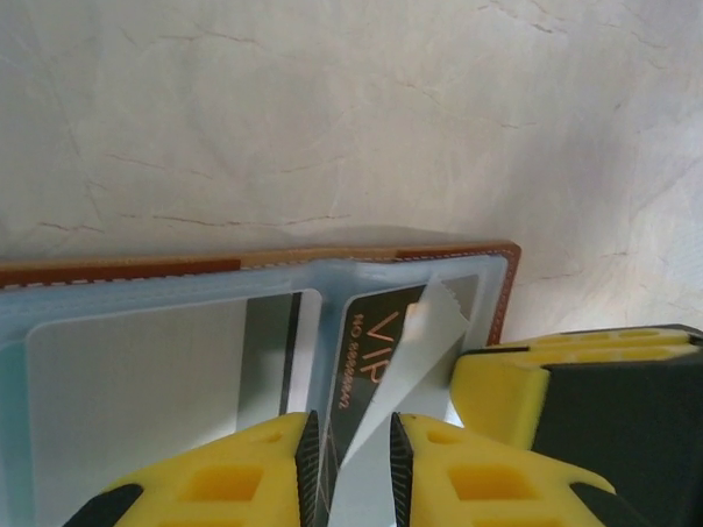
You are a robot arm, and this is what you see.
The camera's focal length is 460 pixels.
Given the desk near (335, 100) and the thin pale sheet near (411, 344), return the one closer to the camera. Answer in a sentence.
Between the thin pale sheet near (411, 344) and the desk near (335, 100), the nearer to the camera turns out to be the desk.
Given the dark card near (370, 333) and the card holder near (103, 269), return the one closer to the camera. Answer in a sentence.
Between the card holder near (103, 269) and the dark card near (370, 333), the nearer to the camera turns out to be the card holder.
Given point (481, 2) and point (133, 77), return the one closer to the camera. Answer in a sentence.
Between point (133, 77) and point (481, 2), the nearer to the camera turns out to be point (133, 77).
